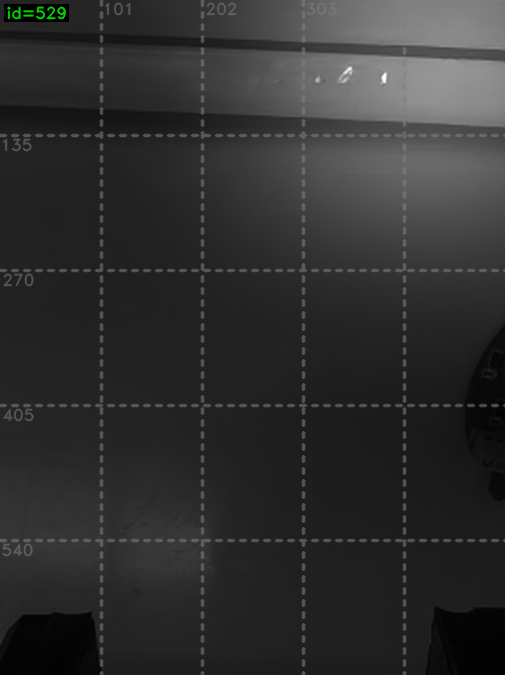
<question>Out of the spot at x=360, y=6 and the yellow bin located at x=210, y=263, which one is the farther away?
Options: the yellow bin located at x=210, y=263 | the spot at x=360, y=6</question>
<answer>the yellow bin located at x=210, y=263</answer>
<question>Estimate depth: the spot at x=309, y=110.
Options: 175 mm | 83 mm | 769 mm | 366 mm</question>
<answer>175 mm</answer>
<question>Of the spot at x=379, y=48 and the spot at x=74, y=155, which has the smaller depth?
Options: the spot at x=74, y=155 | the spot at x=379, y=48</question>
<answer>the spot at x=379, y=48</answer>
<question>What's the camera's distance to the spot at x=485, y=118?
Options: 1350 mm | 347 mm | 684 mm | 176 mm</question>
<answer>176 mm</answer>
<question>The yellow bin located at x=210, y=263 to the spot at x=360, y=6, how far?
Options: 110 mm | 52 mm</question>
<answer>110 mm</answer>
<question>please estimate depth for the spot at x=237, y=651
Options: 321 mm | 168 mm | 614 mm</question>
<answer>321 mm</answer>
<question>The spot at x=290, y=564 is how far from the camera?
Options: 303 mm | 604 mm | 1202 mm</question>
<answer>303 mm</answer>
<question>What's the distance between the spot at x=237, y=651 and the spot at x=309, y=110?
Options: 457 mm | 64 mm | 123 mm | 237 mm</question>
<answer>237 mm</answer>
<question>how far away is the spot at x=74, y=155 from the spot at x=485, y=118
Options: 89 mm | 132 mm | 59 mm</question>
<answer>132 mm</answer>
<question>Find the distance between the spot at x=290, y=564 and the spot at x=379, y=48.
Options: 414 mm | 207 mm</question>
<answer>207 mm</answer>
